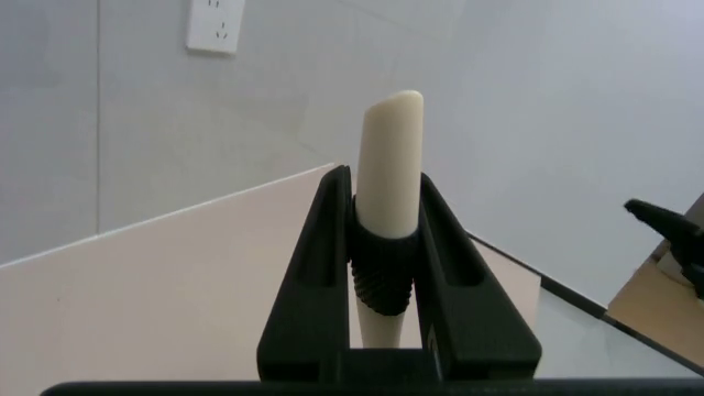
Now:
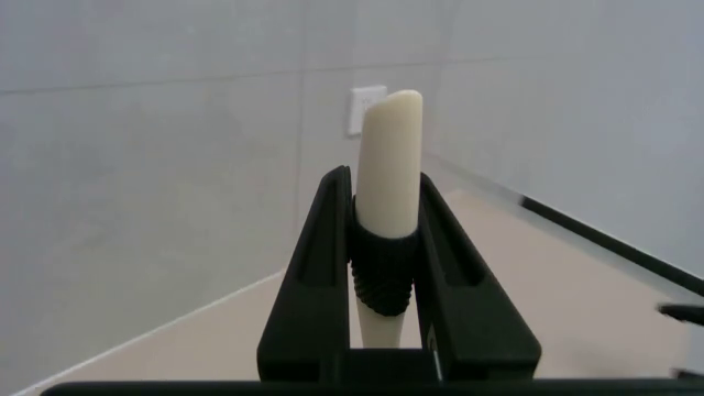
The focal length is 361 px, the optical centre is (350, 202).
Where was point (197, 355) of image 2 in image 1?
out of view
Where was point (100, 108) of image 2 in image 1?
out of view
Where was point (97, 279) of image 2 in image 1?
out of view
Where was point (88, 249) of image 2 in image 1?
out of view
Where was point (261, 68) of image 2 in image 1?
out of view
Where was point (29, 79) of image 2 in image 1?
out of view
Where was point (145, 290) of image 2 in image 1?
out of view
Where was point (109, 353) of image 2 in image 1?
out of view
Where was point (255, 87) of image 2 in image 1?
out of view
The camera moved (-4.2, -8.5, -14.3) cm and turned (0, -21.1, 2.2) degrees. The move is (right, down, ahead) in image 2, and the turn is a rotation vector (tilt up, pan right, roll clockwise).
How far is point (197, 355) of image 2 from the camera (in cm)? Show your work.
In image 1: out of view, so can't triangulate
Depth ≈ 54.5 cm
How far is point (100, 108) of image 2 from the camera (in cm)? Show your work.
In image 1: out of view, so can't triangulate
Depth ≈ 38.3 cm
